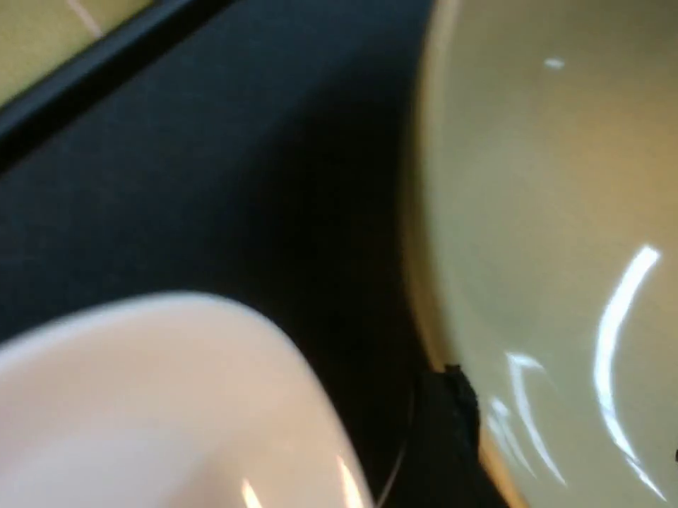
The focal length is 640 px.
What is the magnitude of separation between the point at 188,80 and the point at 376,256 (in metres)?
0.088

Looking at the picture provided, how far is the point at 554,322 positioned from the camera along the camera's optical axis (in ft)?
0.796

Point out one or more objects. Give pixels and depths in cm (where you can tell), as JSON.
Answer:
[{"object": "black tray", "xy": [170, 177], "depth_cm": 19.2}, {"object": "tan bowl", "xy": [595, 177]}]

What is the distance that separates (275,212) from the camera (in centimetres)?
21.0

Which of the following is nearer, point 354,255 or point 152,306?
point 152,306

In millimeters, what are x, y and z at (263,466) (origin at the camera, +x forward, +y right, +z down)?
(190, -23, 63)

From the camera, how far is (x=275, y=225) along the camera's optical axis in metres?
0.210

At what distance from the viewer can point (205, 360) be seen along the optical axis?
0.595ft

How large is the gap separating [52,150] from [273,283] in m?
0.075

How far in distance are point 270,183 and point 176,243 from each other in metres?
0.039

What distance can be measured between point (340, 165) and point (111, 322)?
0.336ft

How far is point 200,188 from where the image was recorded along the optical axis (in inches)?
7.76

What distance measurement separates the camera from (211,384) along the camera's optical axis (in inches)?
7.26

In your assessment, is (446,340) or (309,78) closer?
(446,340)

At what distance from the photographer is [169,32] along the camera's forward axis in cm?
19.1

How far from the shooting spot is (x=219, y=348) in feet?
0.594

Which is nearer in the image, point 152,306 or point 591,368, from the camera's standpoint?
point 152,306

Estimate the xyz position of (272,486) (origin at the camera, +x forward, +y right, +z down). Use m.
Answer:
(0.189, -0.020, 0.069)
